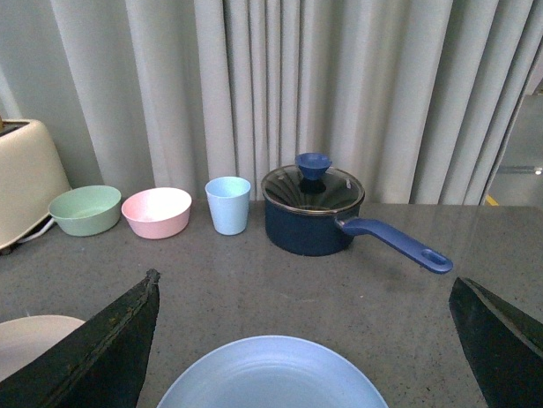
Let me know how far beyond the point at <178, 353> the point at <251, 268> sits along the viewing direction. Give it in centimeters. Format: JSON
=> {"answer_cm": 13.4}
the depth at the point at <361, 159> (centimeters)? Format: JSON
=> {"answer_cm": 70.8}
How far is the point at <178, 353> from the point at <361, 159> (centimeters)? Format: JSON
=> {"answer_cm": 49.6}
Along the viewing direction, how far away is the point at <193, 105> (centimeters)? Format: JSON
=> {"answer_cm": 63.5}
